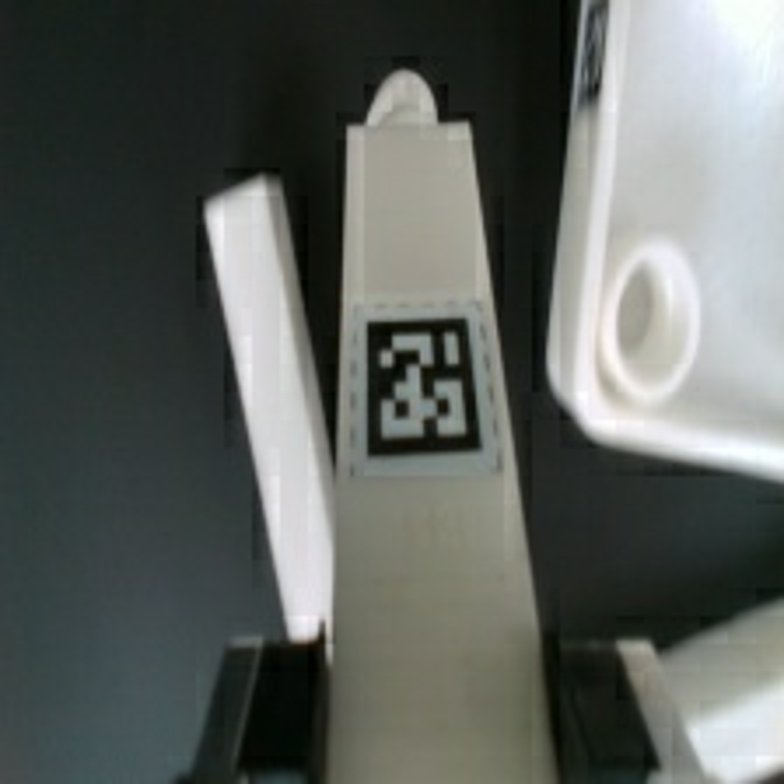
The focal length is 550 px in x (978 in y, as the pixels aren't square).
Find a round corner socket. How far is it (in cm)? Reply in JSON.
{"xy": [649, 323], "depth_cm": 21.2}
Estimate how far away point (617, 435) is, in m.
0.192
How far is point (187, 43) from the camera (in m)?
0.204
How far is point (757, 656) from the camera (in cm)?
22.0
